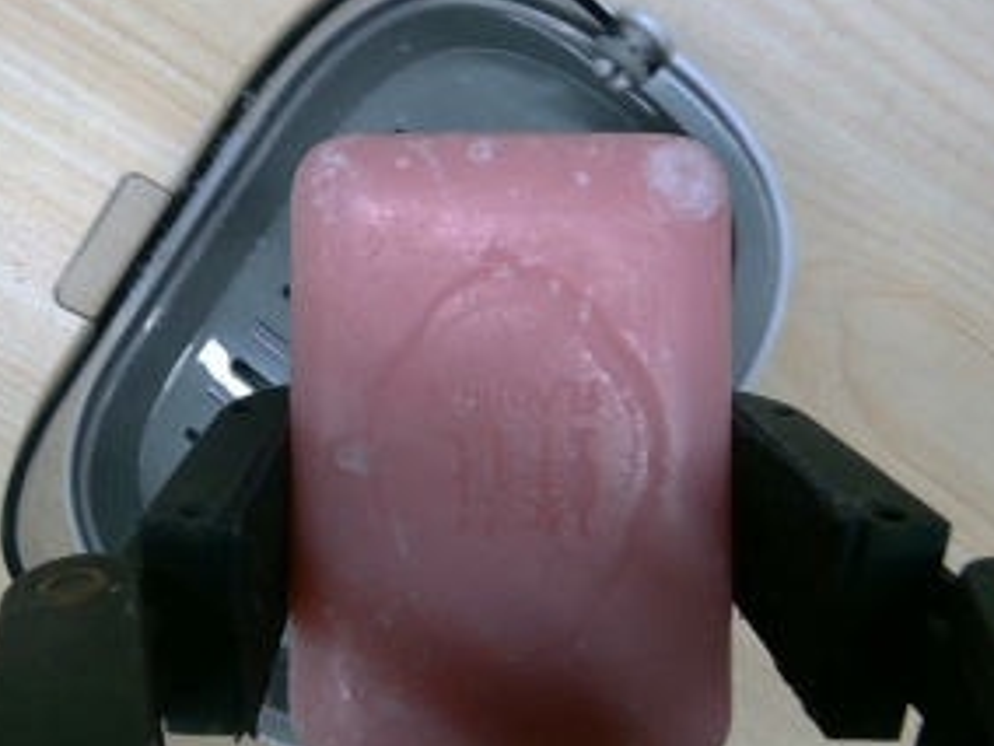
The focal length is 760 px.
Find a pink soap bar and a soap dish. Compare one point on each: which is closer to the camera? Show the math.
Pink soap bar: pixel (512, 260), depth ~ 7.6 cm
Soap dish: pixel (425, 54), depth ~ 12.6 cm
Comparison: 7.6 < 12.6
Closer: pink soap bar
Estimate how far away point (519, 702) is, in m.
0.082
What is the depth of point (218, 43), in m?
0.153
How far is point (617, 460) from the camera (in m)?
0.078
